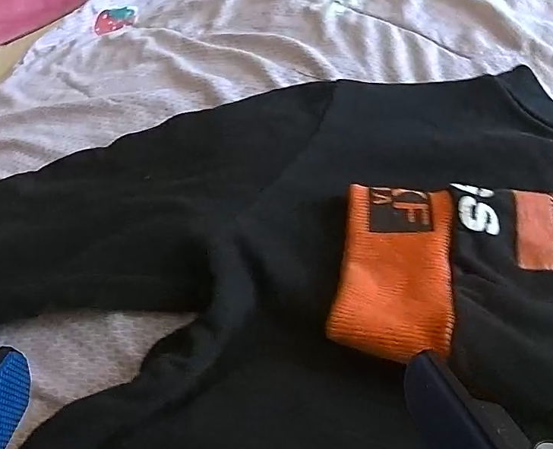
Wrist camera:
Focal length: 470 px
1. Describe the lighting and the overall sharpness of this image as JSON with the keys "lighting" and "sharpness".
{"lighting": "daylight-like, fairly even", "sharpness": "slightly soft"}
2. Which sits closer to the camera, the surface at [305, 195] or the lilac sheet at [297, 29], in this frame? Use a full sentence.
From the camera's viewpoint, the closer of the surface at [305, 195] and the lilac sheet at [297, 29] is the surface at [305, 195].
3. The surface at [428, 63] closer than the surface at [84, 282]?
no
4. How much depth separates the surface at [327, 219] from the surface at [168, 43]? Use a full sentence.
The surface at [168, 43] sits deeper in the scene than the surface at [327, 219], by 17.6cm.
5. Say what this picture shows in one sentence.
A black long-sleeved garment lies spread on a pale, wrinkled cloth, with a folded black and orange knitted item resting on top of it.
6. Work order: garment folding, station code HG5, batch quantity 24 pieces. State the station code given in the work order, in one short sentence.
The station code is HG5.
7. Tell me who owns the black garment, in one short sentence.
I can't tell who owns it from the photo.
8. Give me the depth of the surface at [48, 314]. Use a full sentence.
The picture puts the surface at [48, 314] at a depth of 20.8cm.
